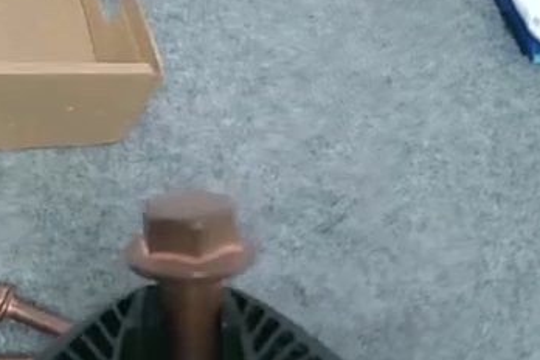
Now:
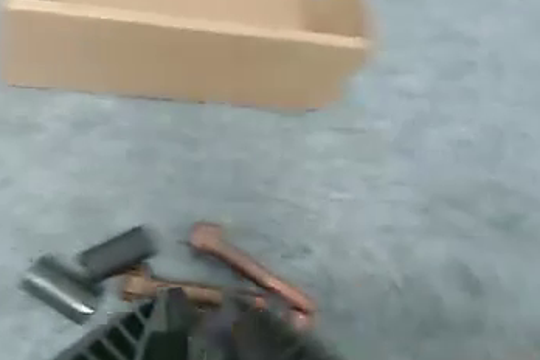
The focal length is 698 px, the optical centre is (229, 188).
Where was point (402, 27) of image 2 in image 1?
[202, 46]
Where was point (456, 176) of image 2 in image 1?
[273, 190]
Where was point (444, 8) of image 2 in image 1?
[242, 24]
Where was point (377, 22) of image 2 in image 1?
[173, 43]
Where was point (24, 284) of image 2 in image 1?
out of view
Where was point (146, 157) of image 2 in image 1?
out of view
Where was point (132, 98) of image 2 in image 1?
out of view
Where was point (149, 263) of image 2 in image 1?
out of view
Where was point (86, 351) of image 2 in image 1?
on the gripper
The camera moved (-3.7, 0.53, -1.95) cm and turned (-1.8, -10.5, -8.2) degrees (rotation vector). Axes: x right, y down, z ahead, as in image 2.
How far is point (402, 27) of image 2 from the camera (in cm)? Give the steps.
Same point in image 1: (202, 46)
Lens distortion: small
Without the rotation = (202, 46) rotated by (1.8, 10.5, 8.2) degrees = (353, 28)
Parallax in x = 353 − 402 = -49 px
Pixels from centre = 353 − 229 = 124 px
Depth = (focal length × move right − pixels from centre × move ahead) ÷ parallax = (698 × (-3.7) − 124 × (-1.95)) ÷ (-49) = (-2582.6 − (-241.8)) ÷ (-49) = -2340.8 ÷ (-49) = 47.8 cm
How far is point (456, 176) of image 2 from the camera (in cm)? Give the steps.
Same point in image 1: (273, 190)
Lens distortion: small
Without the rotation = (273, 190) rotated by (1.8, 10.5, 8.2) degrees = (405, 184)
Parallax in x = 405 − 456 = -51 px
Pixels from centre = 405 − 229 = 176 px
Depth = (focal length × move right − pixels from centre × move ahead) ÷ parallax = (698 × (-3.7) − 176 × (-1.95)) ÷ (-51) = (-2582.6 − (-343.2)) ÷ (-51) = -2239.4 ÷ (-51) = 43.9 cm
